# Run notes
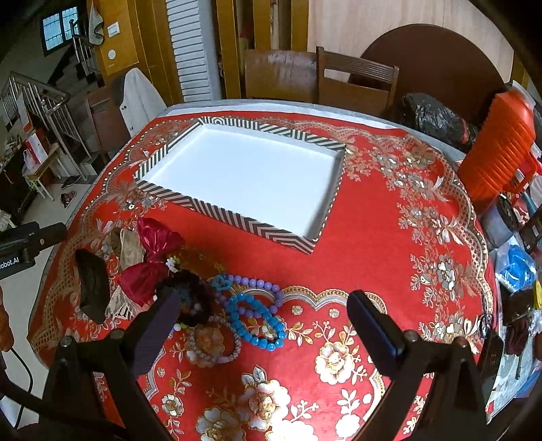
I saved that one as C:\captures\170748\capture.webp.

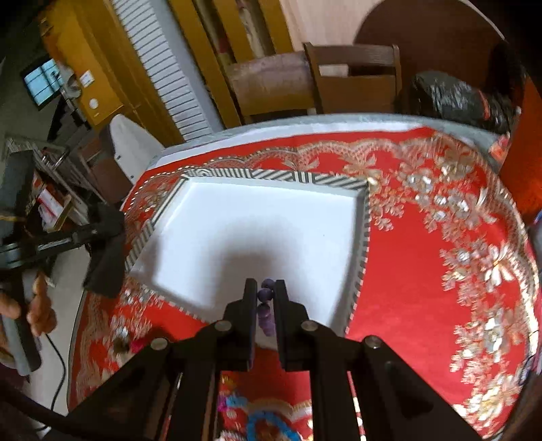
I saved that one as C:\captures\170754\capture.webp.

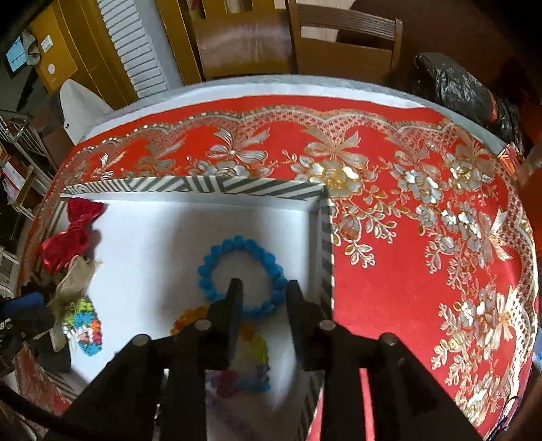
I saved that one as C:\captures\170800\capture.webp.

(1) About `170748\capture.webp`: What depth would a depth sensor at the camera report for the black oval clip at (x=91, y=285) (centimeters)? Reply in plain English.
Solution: The camera sees the black oval clip at (x=91, y=285) at a depth of 19.1 centimetres.
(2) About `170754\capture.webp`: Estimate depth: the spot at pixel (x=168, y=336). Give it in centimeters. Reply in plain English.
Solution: From where the picture was taken, the spot at pixel (x=168, y=336) is about 23.1 centimetres away.
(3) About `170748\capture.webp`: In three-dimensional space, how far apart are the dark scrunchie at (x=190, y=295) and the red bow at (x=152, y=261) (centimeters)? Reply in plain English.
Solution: The actual distance between the dark scrunchie at (x=190, y=295) and the red bow at (x=152, y=261) is close to 6.5 centimetres.
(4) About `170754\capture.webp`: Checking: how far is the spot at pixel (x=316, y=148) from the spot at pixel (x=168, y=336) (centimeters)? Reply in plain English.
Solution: The spot at pixel (x=316, y=148) and the spot at pixel (x=168, y=336) sit about 39.9 centimetres from each other.
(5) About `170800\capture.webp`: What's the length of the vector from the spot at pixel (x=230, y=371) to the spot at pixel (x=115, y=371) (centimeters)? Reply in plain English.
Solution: The direct distance between the spot at pixel (x=230, y=371) and the spot at pixel (x=115, y=371) works out to 8.9 centimetres.
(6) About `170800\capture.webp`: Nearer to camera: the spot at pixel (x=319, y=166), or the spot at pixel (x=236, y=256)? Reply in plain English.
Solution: The spot at pixel (x=319, y=166) and the spot at pixel (x=236, y=256) differ in depth, and the closer of them is the spot at pixel (x=236, y=256).
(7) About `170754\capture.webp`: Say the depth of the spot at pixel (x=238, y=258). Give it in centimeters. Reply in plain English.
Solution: The camera sees the spot at pixel (x=238, y=258) at a depth of 26.9 centimetres.
